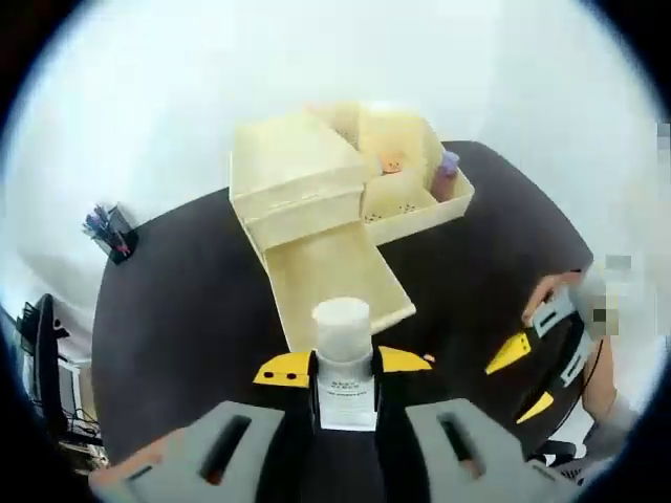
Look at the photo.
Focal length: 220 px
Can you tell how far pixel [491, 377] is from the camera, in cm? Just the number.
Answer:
17.2
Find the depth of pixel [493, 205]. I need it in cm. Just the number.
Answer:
34.0
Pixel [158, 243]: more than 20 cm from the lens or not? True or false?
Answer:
true
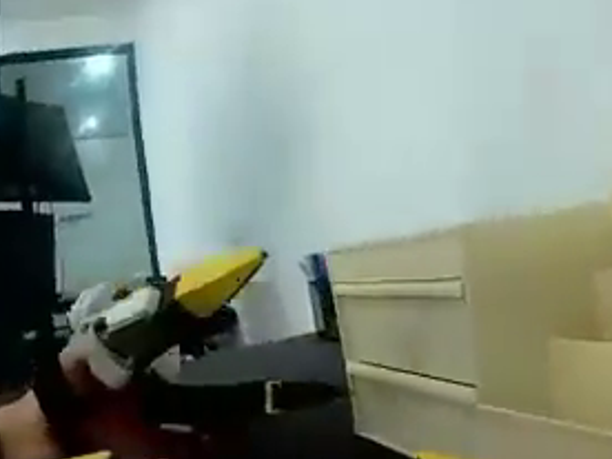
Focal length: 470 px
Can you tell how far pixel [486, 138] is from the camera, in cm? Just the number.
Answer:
52.9
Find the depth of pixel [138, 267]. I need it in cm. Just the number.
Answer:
246.3
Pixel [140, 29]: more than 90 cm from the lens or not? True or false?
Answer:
true
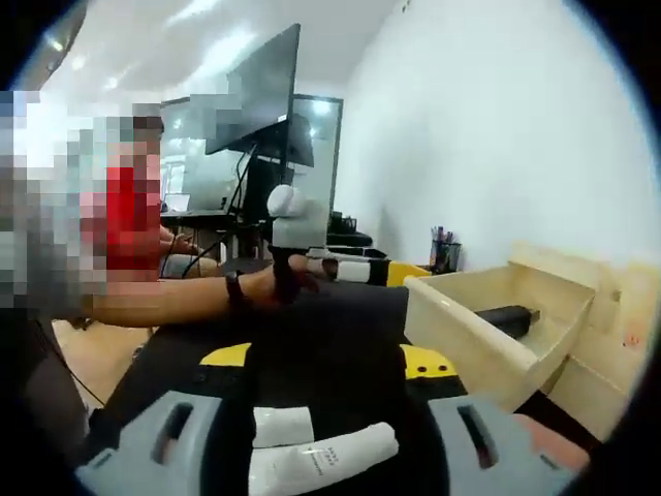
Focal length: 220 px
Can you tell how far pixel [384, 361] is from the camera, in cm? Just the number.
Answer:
20.9
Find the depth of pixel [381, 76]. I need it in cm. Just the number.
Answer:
114.1
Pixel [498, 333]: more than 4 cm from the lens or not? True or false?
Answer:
true
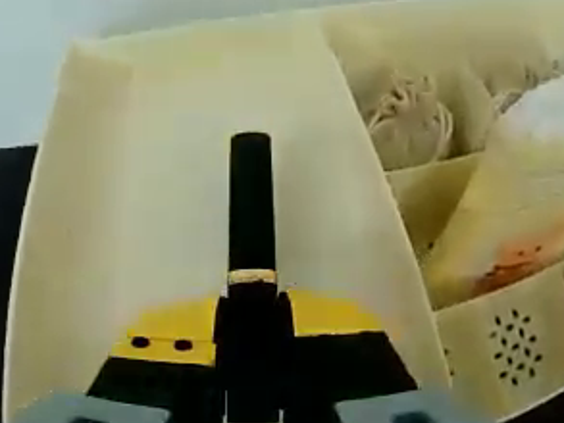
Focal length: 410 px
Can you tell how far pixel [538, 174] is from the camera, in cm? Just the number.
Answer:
14.4
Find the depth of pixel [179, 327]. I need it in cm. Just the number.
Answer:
9.4
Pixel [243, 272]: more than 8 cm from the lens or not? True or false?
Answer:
true
